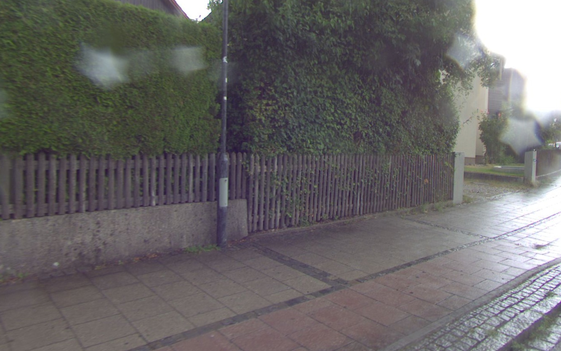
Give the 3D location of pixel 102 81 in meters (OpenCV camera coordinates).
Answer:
(-1.76, -0.90, 4.14)

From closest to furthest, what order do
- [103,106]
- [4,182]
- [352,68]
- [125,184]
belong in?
[4,182], [103,106], [125,184], [352,68]

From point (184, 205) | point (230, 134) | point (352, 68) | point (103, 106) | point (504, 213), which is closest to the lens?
point (103, 106)

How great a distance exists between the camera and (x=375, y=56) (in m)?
6.63

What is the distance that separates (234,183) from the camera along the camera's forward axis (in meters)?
5.35

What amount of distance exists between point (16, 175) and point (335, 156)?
13.6 feet

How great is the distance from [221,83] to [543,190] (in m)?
11.3

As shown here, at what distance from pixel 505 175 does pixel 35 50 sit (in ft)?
46.9

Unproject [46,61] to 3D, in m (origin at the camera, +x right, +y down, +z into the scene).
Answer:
(-2.13, -1.01, 3.84)

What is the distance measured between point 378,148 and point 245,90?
109 inches

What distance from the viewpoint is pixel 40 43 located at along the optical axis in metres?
3.79

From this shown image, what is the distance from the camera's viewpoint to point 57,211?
13.7 feet

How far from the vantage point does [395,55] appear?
270 inches

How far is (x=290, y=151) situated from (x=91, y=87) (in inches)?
107

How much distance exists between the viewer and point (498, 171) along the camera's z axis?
14294mm

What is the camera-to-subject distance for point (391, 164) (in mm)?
7487

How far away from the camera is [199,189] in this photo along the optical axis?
507 centimetres

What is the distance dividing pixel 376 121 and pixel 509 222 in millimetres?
2997

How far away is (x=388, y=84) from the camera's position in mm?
7253

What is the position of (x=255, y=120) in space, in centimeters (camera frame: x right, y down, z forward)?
(-33, -70, 552)

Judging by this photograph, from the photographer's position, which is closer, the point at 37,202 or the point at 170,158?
the point at 37,202

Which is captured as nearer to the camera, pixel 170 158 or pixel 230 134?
pixel 170 158

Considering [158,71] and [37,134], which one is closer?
[37,134]
